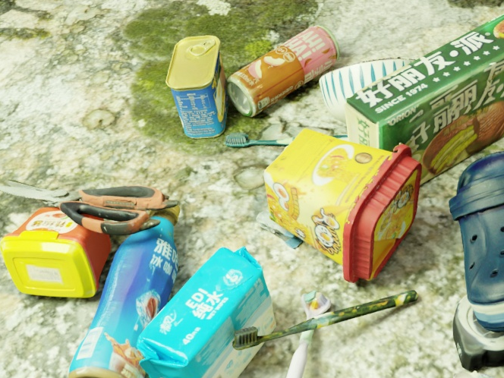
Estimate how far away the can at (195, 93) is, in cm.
85.5
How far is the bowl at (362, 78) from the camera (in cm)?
79.1
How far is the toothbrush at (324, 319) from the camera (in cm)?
61.6
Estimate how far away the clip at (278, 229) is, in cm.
73.0
